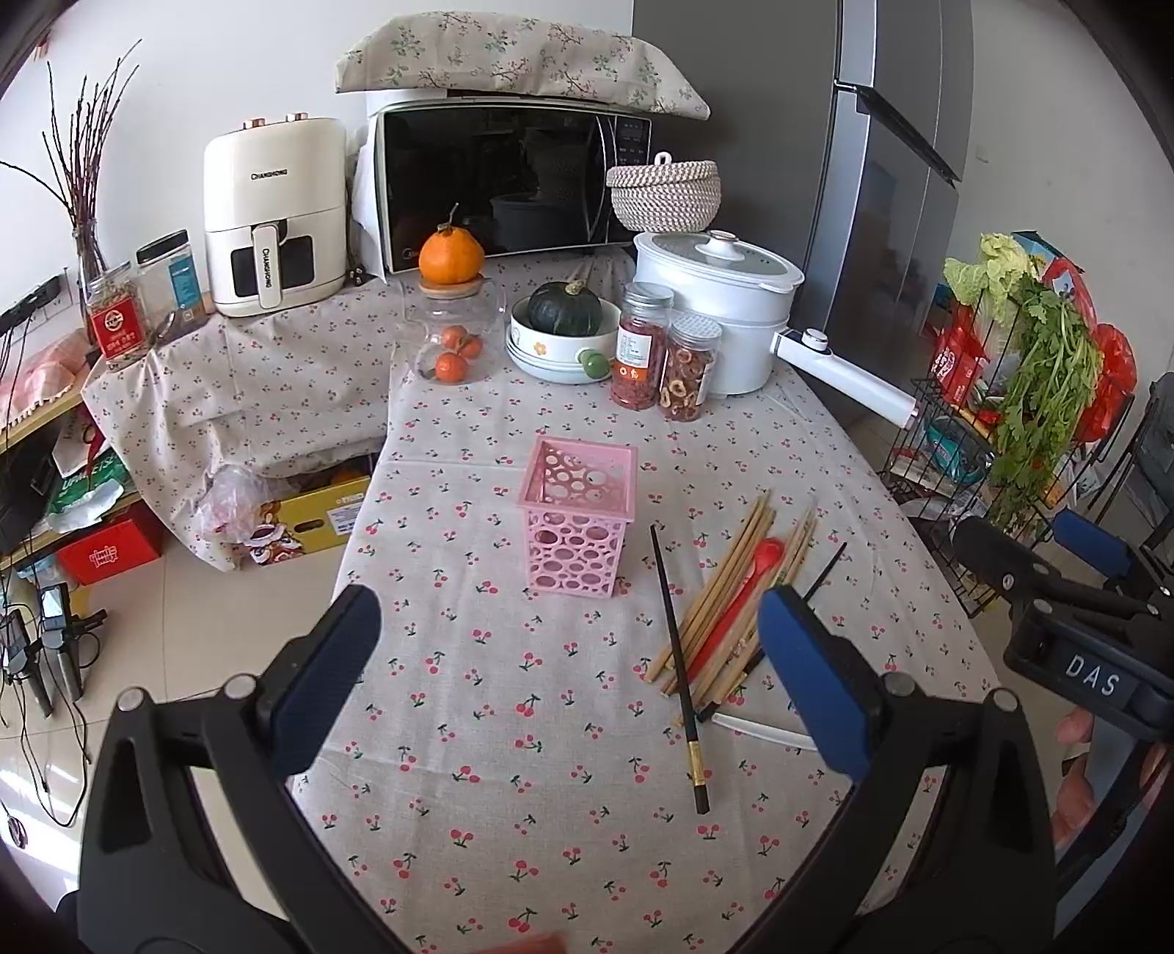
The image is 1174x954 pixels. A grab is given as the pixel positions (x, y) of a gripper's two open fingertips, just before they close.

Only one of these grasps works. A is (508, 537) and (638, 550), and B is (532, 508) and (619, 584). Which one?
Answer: A

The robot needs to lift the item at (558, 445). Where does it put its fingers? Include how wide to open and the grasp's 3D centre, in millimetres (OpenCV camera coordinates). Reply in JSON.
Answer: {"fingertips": [[515, 510], [638, 530]], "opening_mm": 89, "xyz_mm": [7, 41, 318]}

